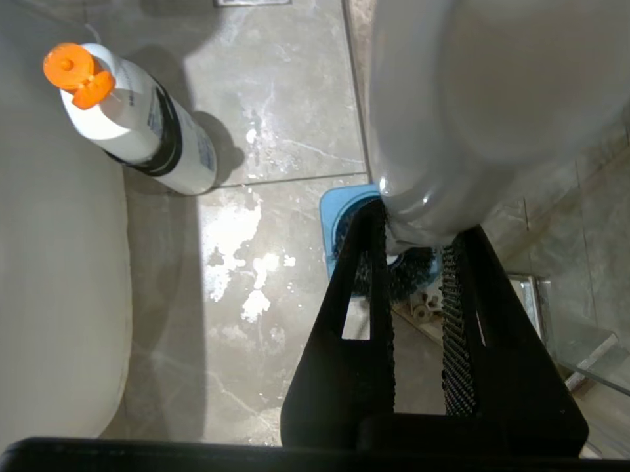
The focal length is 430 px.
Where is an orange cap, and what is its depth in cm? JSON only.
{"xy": [70, 67], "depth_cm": 27.5}
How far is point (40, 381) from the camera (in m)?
0.365
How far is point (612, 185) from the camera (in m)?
0.588
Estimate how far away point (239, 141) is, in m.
0.543
